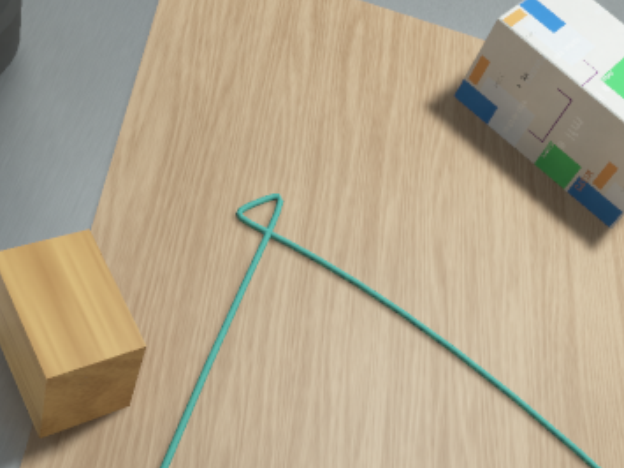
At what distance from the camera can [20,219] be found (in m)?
0.42

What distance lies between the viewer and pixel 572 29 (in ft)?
1.69

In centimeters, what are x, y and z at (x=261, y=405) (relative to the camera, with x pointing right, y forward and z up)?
(-2.2, 39.9, -7.3)

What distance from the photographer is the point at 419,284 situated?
46.1 cm

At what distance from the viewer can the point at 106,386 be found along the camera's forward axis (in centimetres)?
35.6

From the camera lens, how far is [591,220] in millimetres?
522

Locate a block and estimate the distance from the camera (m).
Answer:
[64, 331], 0.339 m

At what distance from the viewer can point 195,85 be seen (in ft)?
1.63

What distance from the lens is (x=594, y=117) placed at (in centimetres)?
49.1

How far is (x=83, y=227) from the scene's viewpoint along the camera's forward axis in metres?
0.43

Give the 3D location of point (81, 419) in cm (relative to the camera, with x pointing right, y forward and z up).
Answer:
(-8.9, 37.1, -7.2)

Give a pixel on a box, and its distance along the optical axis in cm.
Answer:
(584, 97), 48.9 cm
